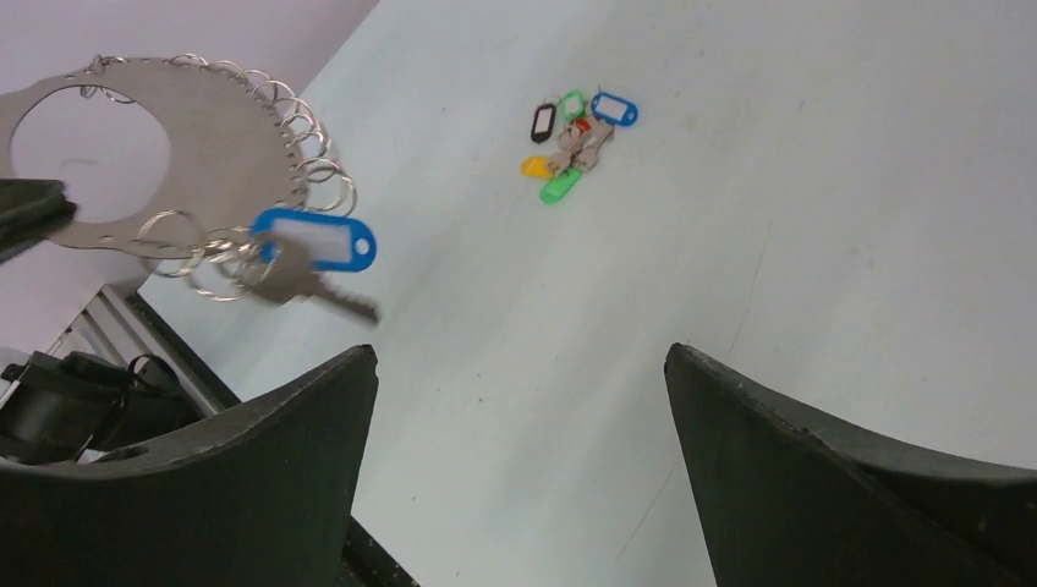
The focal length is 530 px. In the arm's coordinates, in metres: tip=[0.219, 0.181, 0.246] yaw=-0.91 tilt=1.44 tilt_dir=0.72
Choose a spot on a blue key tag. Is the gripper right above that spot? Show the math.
Blue key tag: pixel (614, 109)
Going straight down, the gripper lands at: (663, 496)
Error right in the image: about 0.004 m
Error up in the image: about 0.334 m
Image right, in the arm's axes = (cos(yaw), sin(yaw)) = (cos(-0.91), sin(-0.91)) = (0.614, -0.790)
Image up, in the arm's axes = (-sin(yaw), cos(yaw)) = (0.790, 0.614)
Move = error right * image right + error up * image up = 0.004 * (0.614, -0.790) + 0.334 * (0.790, 0.614) = (0.266, 0.202) m
Target = tip + move = (0.219, 0.181) + (0.266, 0.202) = (0.485, 0.383) m
Distance to move = sqrt(0.266^2 + 0.202^2) = 0.334 m
Lined up (within 0.02 m)? 0.334 >= 0.02, so no
